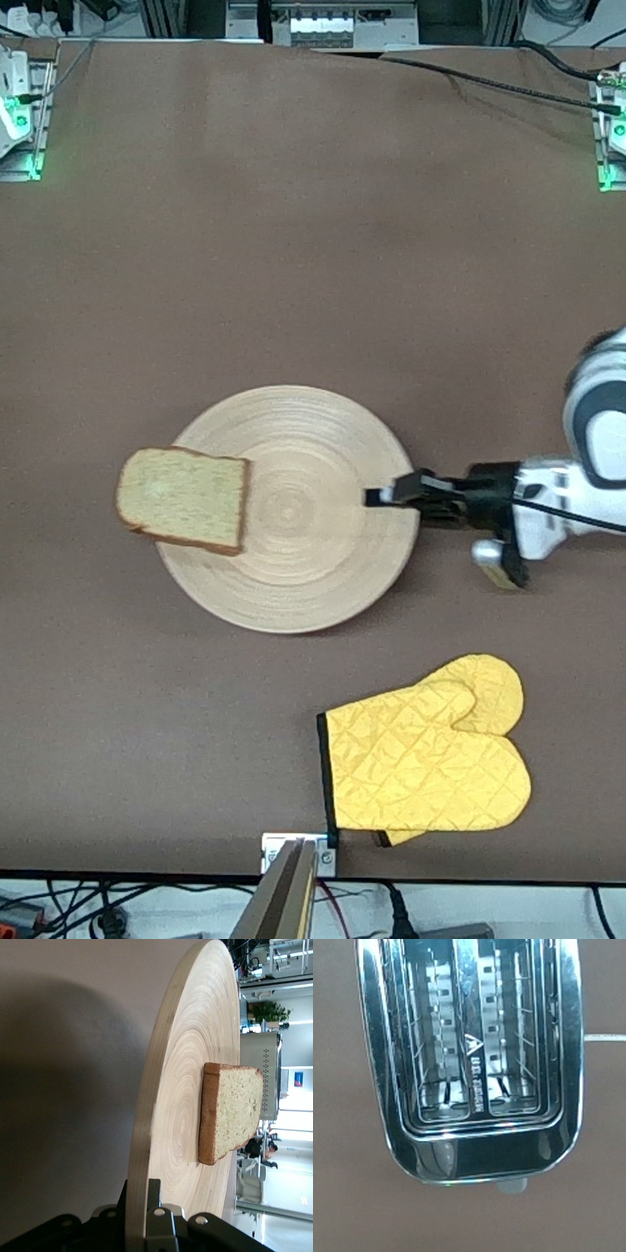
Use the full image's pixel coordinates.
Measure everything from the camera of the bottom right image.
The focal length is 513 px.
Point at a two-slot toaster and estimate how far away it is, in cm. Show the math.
Pixel: (470, 1005)
Endpoints: (364, 1017), (580, 988)
Size in pixels = sqrt((580 - 364)^2 + (1017 - 988)^2) = 218 px
True size ≈ 15.1 cm
Distance = focal length * true size / size in pixels = 513 * 15.1 / 218 = 35.5 cm
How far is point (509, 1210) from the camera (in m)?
0.596
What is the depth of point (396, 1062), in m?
0.367
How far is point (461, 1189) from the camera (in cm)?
59.0
